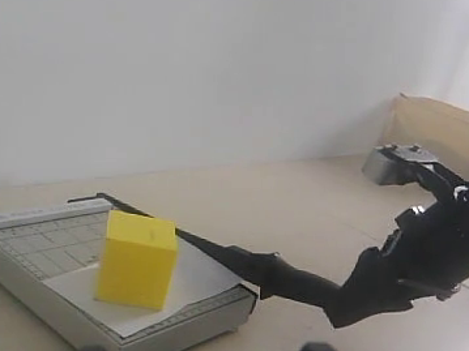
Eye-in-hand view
(1) For someone facing the lens head-on, which arm, right or left, would have to reach across their body to touch the grey cutter board at (25, 247)?
Solution: left
(2) To move the grey cutter board at (25, 247) toward the middle of the image, do I slide it left or right?
Solution: right
